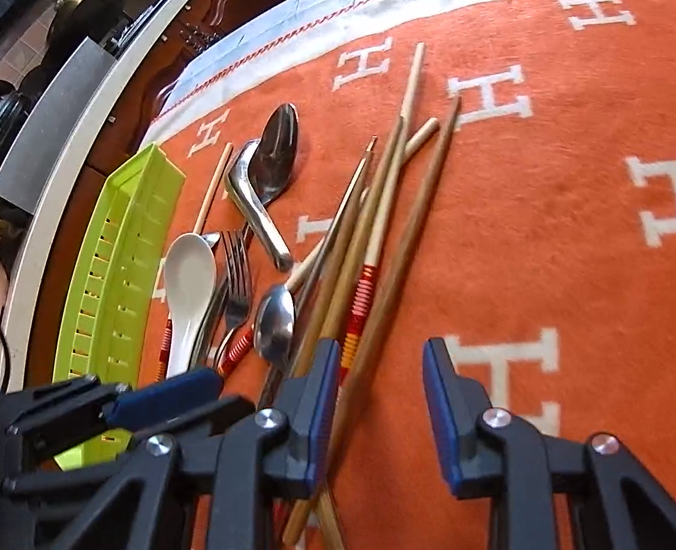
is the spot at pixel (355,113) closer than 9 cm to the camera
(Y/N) N.
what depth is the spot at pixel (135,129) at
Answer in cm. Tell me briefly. The z-distance from the camera to the spot at pixel (135,129) is 54.5 cm.
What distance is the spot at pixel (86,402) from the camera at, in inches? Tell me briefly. The estimated depth of the spot at pixel (86,402) from the camera is 5.2 in.
